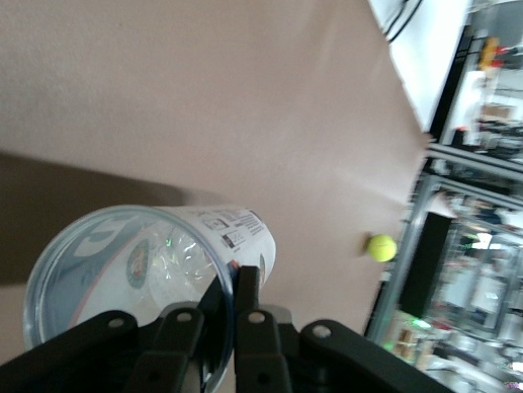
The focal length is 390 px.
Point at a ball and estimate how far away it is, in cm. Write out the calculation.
Location: (381, 246)
Endpoints: (371, 237), (391, 257)
Size in the image = √((391 - 371)² + (257 - 237)²) = 28 px
Real size ≈ 6.7 cm
Distance from the camera = focal length × real size / size in the image = 390 × 6.7 / 28 = 93.3 cm
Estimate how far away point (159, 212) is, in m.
0.15
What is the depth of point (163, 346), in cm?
9.9
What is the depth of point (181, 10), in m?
0.28
